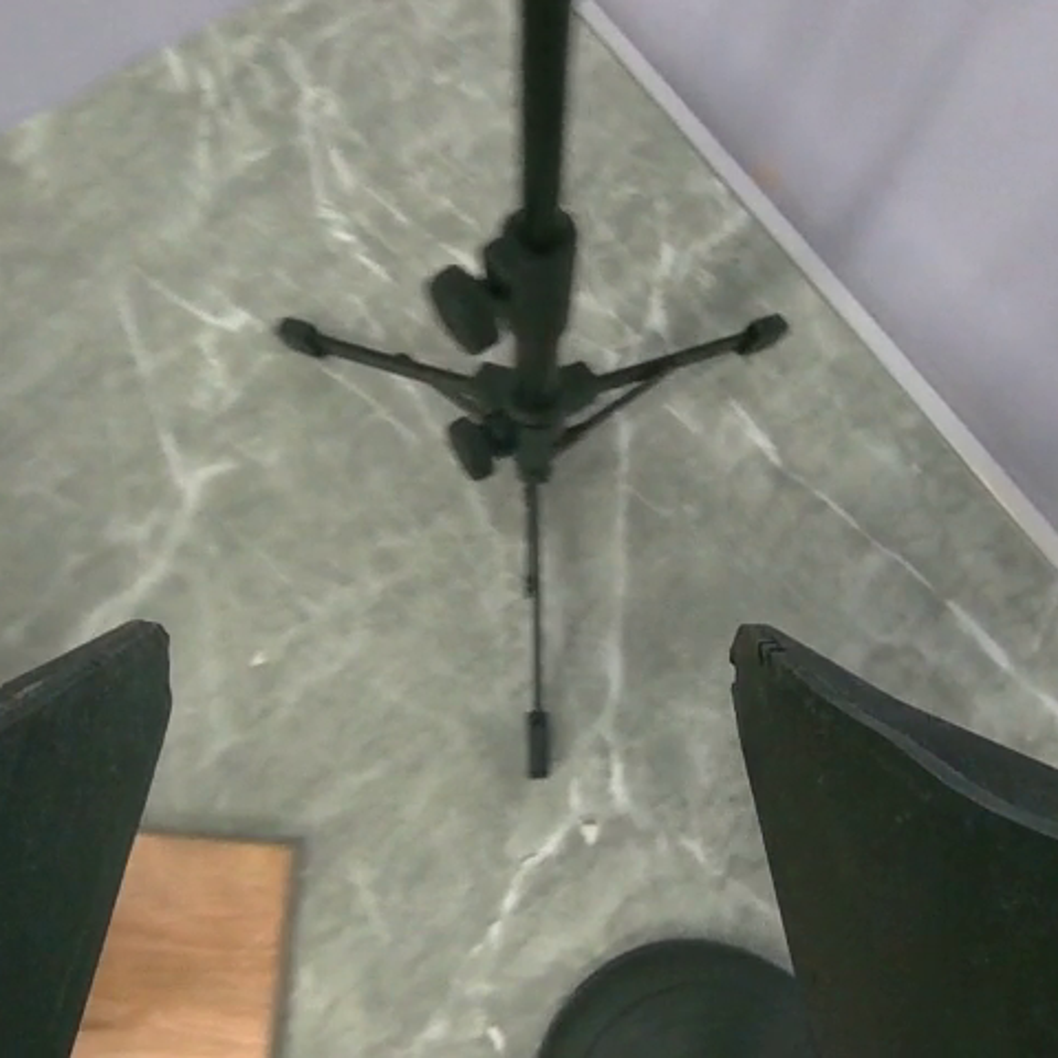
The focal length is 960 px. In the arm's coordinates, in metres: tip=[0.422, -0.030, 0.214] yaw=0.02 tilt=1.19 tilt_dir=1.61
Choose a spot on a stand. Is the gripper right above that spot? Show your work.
Stand: pixel (521, 402)
Where the gripper would land: (505, 756)
Offset right in the picture ≈ 0.010 m
Offset up in the picture ≈ 0.101 m
Picture right, in the arm's axes = (cos(yaw), sin(yaw)) = (cos(0.02), sin(0.02)) = (1.000, 0.020)
Picture up, in the arm's axes = (-sin(yaw), cos(yaw)) = (-0.020, 1.000)
Move = offset right × picture right + offset up × picture up = 0.010 × (1.000, 0.020) + 0.101 × (-0.020, 1.000) = (0.008, 0.101) m
New position = tip + move = (0.422, -0.030) + (0.008, 0.101) = (0.430, 0.071) m
Length of the move = √(0.008² + 0.101²) = 0.101 m
Lined up (within 0.02 m)? 0.101 ≥ 0.02, so no
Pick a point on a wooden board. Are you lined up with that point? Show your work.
Wooden board: pixel (188, 975)
Where the gripper would land: (505, 756)
Offset right in the picture ≈ -0.102 m
Offset up in the picture ≈ -0.071 m
Picture right, in the arm's axes = (cos(yaw), sin(yaw)) = (cos(0.02), sin(0.02)) = (1.000, 0.020)
Picture up, in the arm's axes = (-sin(yaw), cos(yaw)) = (-0.020, 1.000)
Move = offset right × picture right + offset up × picture up = -0.102 × (1.000, 0.020) + (-0.071) × (-0.020, 1.000) = (-0.101, -0.073) m
New position = tip + move = (0.422, -0.030) + (-0.101, -0.073) = (0.321, -0.103) m
Length of the move = √((-0.101)² + (-0.073)²) = 0.125 m
Lined up (within 0.02 m)? 0.125 ≥ 0.02, so no
